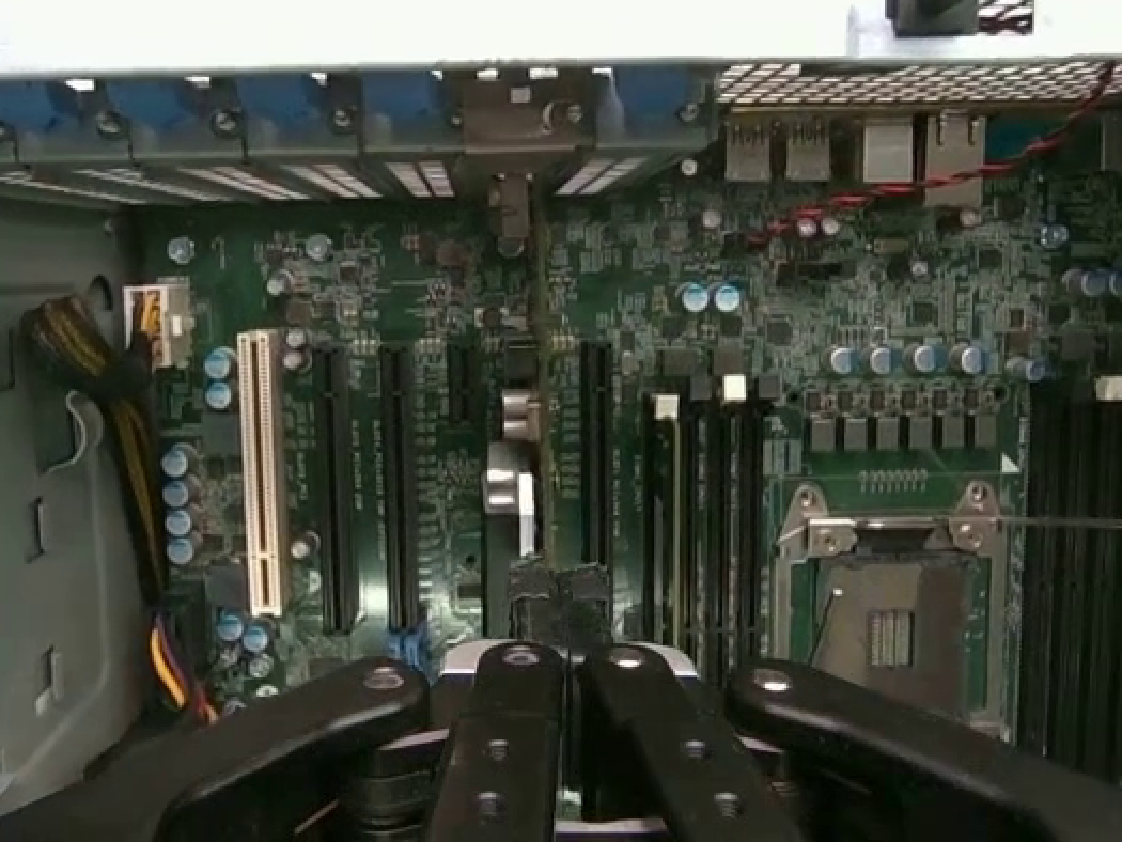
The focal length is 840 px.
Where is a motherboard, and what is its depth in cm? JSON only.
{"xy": [426, 402], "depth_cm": 26.2}
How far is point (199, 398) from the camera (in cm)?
25.9
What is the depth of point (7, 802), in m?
0.188
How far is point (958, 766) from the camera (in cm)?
8.4
